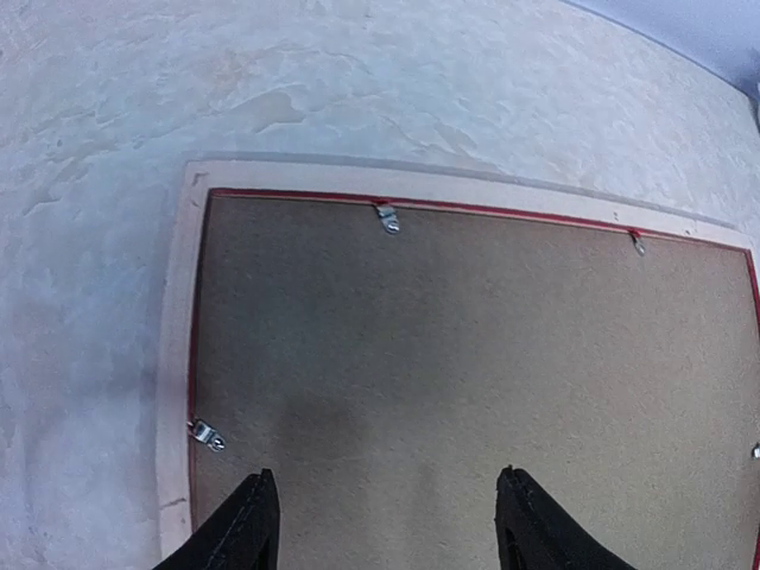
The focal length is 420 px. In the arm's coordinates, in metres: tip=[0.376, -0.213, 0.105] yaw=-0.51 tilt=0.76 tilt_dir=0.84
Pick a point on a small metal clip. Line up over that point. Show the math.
Small metal clip: pixel (198, 430)
Spot straight below the gripper: (345, 454)
Gap right in the picture ≈ -0.066 m
Gap up in the picture ≈ 0.009 m
Picture right, in the arm's axes = (cos(yaw), sin(yaw)) = (cos(-0.51), sin(-0.51)) = (0.873, -0.488)
Picture up, in the arm's axes = (-sin(yaw), cos(yaw)) = (0.488, 0.873)
Move = gap right · picture right + gap up · picture up = -0.066 · (0.873, -0.488) + 0.009 · (0.488, 0.873) = (-0.053, 0.040) m
Target = tip + move = (0.376, -0.213) + (-0.053, 0.040) = (0.323, -0.173) m
Length of the move = √((-0.053)² + 0.040²) = 0.066 m
Already lined up (within 0.02 m)? 0.066 ≥ 0.02, so no
